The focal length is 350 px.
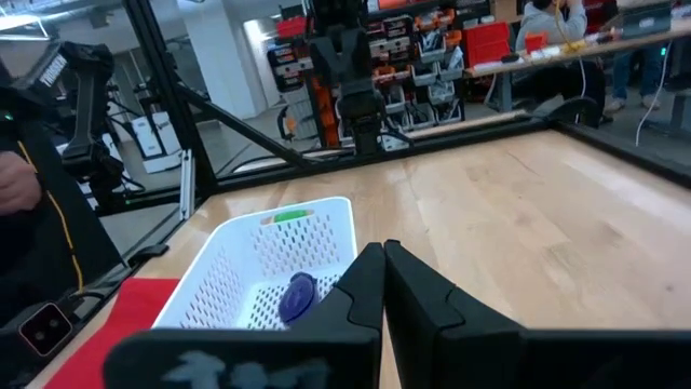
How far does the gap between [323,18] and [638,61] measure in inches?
121.60

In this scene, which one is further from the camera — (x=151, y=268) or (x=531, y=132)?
(x=531, y=132)

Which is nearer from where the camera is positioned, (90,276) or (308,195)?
(308,195)

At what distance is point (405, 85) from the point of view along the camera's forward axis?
6.274 ft

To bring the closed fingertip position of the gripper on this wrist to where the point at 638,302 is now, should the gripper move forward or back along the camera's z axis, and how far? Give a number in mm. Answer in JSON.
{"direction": "forward", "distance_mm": 162}

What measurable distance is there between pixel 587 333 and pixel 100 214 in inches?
35.26

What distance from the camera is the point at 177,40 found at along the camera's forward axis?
410.0 centimetres

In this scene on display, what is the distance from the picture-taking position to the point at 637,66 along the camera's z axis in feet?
8.387

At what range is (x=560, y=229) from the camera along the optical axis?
37.5cm

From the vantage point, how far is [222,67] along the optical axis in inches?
167.16

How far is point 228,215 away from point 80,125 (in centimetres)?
35.1

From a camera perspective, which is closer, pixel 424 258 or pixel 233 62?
pixel 424 258

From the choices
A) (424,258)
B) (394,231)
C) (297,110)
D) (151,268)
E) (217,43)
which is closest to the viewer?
(424,258)

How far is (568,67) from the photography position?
79.29 inches

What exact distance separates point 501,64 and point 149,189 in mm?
1754

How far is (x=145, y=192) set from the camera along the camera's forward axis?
0.744 m

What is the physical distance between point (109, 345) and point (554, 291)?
412 mm

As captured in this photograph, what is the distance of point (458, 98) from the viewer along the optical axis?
74.34 inches

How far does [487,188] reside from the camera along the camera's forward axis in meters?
0.494

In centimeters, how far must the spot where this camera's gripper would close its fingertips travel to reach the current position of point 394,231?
33.8

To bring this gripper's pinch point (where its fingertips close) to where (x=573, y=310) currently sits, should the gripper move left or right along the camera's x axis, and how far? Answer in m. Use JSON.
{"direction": "right", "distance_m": 0.169}

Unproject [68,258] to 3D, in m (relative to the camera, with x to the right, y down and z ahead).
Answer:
(-1.459, 0.333, 1.819)

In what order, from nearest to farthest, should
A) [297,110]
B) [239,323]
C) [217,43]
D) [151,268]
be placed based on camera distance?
[239,323] → [151,268] → [297,110] → [217,43]

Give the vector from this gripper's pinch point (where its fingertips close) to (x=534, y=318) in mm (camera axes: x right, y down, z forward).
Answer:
(139, 80, 170)

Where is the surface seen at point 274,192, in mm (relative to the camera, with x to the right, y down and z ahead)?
(-135, -4, 651)

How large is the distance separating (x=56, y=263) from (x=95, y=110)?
5.038 ft

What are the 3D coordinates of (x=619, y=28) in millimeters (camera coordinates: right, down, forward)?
(1347, -826, 1733)
